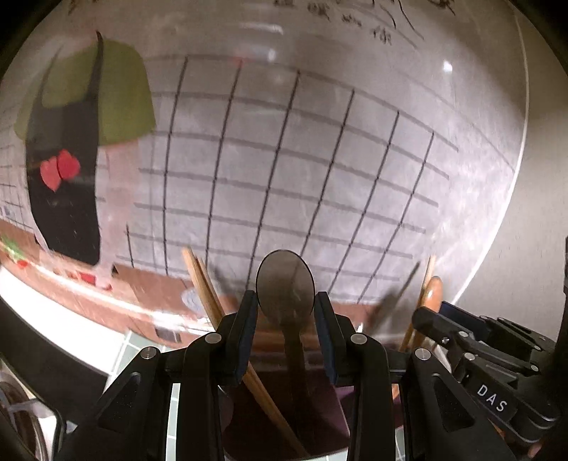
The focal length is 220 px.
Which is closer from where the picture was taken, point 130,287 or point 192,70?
point 192,70

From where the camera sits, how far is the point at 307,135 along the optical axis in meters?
0.14

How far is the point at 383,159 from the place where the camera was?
0.15 meters

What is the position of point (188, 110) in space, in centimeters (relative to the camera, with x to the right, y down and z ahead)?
(-6.8, -9.1, 12.4)

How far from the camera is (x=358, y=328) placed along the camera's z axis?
0.25m

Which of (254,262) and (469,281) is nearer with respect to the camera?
(254,262)

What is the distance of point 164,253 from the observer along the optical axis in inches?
7.02

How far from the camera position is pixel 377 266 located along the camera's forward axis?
0.20 m

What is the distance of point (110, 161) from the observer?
0.13 meters

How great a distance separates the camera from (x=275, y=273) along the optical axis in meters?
0.13

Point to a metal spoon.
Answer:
(286, 289)

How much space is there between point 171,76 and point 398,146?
18.1cm

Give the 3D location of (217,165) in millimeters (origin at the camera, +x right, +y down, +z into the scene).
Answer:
(-49, -54, 146)

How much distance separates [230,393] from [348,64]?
9.80 inches

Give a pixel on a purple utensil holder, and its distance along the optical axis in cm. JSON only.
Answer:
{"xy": [330, 418], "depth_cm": 13.0}

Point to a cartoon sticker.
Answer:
[82,142]

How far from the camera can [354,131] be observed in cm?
14.1

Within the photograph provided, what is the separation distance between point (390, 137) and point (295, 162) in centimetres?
7.9

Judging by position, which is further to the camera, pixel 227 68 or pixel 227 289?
pixel 227 289

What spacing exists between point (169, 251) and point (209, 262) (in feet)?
0.13
